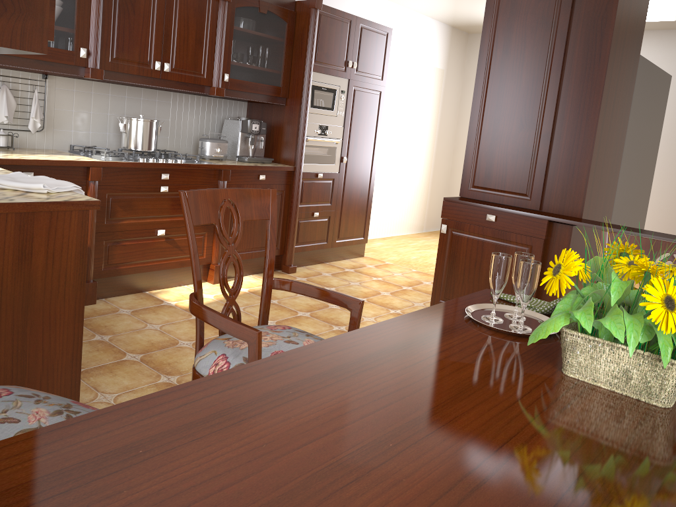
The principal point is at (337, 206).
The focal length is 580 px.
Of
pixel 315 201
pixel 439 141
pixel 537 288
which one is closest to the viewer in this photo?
pixel 537 288

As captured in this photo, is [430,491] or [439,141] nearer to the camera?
[430,491]

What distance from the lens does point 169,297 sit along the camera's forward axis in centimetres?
356

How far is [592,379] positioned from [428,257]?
471 cm

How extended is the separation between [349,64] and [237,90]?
1.05 m

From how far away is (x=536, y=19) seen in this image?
322 cm

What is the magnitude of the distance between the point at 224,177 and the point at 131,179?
0.64 metres

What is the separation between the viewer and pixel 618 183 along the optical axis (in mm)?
3549

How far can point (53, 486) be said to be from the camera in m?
0.57

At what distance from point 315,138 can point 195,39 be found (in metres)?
1.21

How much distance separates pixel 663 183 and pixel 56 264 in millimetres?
5770

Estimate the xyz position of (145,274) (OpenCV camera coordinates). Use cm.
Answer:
(-119, 42, 360)

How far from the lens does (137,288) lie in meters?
3.57

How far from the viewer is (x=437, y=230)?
738cm

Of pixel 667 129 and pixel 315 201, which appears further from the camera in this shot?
pixel 667 129

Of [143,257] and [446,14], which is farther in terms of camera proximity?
[446,14]

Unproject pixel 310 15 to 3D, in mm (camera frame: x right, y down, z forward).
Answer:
(-197, -1377, 4202)

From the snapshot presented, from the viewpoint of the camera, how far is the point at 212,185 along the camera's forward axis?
384 cm

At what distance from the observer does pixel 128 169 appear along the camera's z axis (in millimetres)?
3361

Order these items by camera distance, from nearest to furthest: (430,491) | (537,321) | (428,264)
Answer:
(430,491), (537,321), (428,264)

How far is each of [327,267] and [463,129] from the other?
3303mm

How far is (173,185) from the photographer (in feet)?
11.8

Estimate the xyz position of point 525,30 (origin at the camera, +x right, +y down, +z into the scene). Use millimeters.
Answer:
(1045, -984, 3259)
